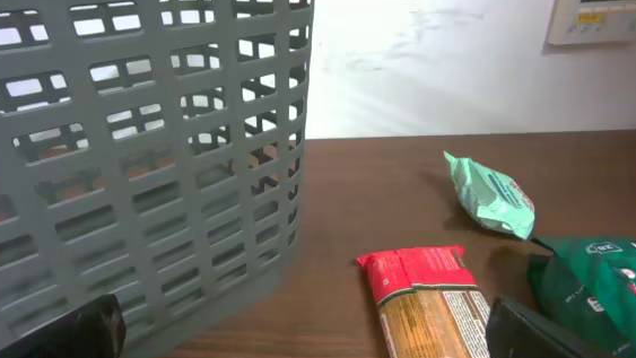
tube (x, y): not in the image
depth reading for the surface at (256, 333): 28.6 centimetres
